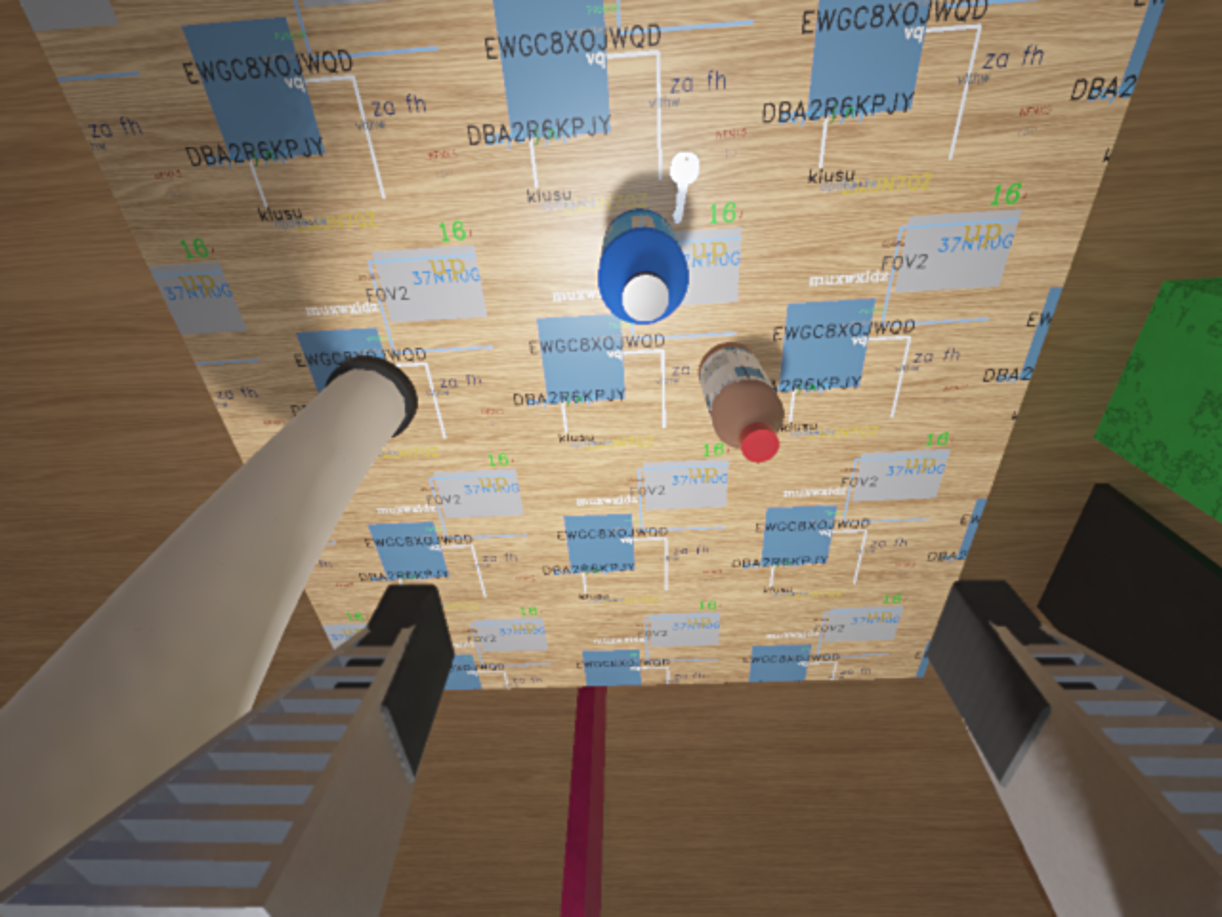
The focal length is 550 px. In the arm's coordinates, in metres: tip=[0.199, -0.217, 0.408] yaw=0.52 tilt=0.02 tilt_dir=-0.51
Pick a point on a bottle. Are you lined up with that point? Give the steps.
Bottle: at (642, 260)
Spot straight below the gripper: (640, 260)
Gap right in the image ≈ 0.002 m
Gap up in the image ≈ -0.001 m
Image right, in the arm's axes = (cos(yaw), sin(yaw)) = (cos(0.52), sin(0.52)) = (0.868, 0.497)
Image up, in the arm's axes = (-sin(yaw), cos(yaw)) = (-0.497, 0.868)
Move = gap right * image right + gap up * image up = 0.002 * (0.868, 0.497) + (-0.001) * (-0.497, 0.868) = (0.002, 0.000) m
Target = tip + move = (0.199, -0.217) + (0.002, 0.000) = (0.201, -0.217) m
Distance to move = sqrt(0.002^2 + 0.000^2) = 0.002 m
Lined up (within 0.02 m)? 0.002 < 0.02, so yes
